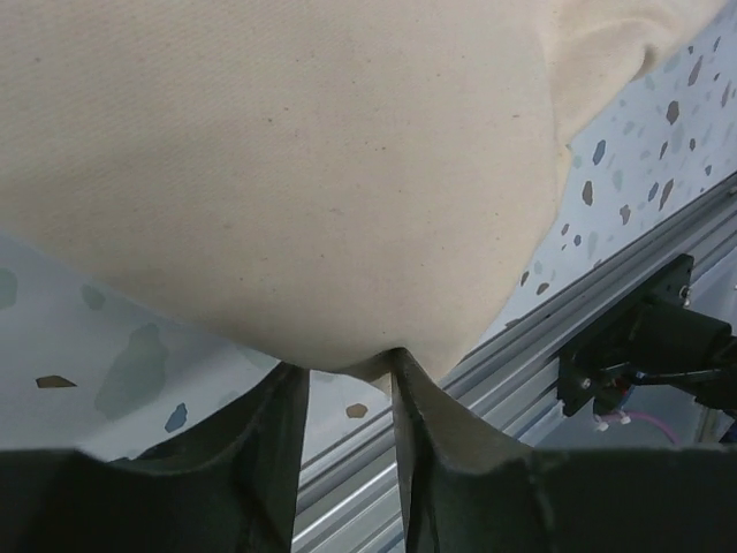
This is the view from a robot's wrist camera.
What's the distance between the point at (x=510, y=281) and the point at (x=359, y=451) in cm? Answer: 13.6 cm.
I want to know how far the point at (x=43, y=96) is from the point at (x=623, y=72). I need it in cm. Answer: 16.4 cm.
distance from camera to the point at (x=676, y=361) in cm? Answer: 33.7 cm.
Distance from the point at (x=676, y=361) to the point at (x=164, y=422) in cm? Answer: 35.2 cm.
Which lies at a shorter distance from the camera: the point at (x=162, y=199) or the point at (x=359, y=451)? Answer: The point at (x=162, y=199).
distance camera the point at (x=164, y=422)
I need it in cm. Answer: 16.1 cm.
